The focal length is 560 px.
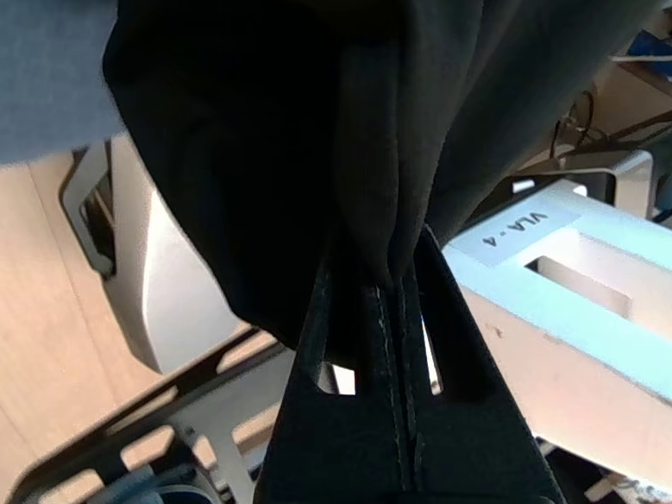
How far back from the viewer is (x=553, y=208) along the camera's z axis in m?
0.435

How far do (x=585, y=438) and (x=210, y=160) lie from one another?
1.004ft

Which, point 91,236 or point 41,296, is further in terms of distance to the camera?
point 41,296

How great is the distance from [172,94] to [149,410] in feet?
0.855

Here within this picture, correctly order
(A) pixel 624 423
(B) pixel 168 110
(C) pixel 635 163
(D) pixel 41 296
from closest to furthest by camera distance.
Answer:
1. (B) pixel 168 110
2. (A) pixel 624 423
3. (C) pixel 635 163
4. (D) pixel 41 296

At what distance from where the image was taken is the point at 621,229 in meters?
0.403

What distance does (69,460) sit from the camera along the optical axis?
333mm

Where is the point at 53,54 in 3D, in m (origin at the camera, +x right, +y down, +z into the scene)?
(-0.074, -0.052, 0.144)

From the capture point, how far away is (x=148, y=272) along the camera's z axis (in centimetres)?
69.2

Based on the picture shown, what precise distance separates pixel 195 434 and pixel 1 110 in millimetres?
260

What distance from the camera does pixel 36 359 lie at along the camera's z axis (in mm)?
1003

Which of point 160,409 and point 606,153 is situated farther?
point 606,153

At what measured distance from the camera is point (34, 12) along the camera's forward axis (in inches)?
5.21

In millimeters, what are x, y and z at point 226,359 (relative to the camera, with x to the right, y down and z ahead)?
(-73, 71, 374)

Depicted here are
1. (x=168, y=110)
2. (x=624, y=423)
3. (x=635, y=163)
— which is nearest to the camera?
(x=168, y=110)

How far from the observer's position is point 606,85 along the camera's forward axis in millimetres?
1188

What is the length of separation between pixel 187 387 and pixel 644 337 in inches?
10.91

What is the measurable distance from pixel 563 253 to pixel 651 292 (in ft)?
0.210

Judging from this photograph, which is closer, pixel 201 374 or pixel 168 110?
pixel 168 110

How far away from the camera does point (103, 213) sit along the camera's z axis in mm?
617

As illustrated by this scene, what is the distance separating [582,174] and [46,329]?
91.0 centimetres

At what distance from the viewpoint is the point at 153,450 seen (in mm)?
355

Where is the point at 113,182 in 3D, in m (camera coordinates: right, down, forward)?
(-0.229, -0.072, 0.571)
